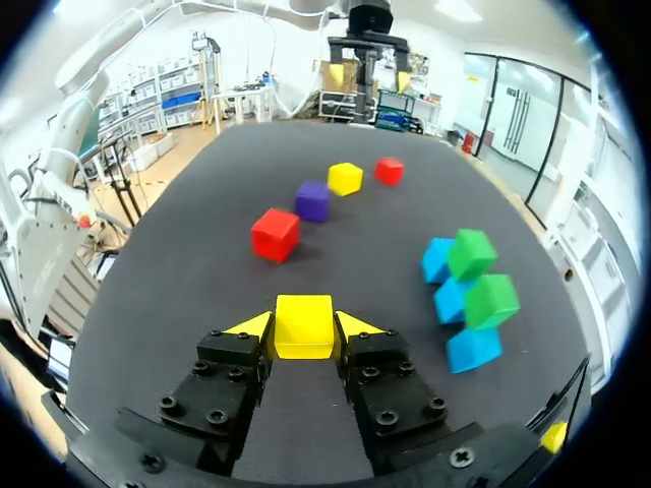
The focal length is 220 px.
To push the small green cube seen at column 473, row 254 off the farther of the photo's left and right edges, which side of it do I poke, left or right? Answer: right
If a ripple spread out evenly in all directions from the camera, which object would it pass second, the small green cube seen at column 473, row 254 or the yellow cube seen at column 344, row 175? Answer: the yellow cube
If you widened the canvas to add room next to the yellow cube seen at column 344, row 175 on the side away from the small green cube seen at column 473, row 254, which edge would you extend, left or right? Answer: left
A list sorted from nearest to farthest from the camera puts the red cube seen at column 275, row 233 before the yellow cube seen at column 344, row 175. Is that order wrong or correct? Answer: correct
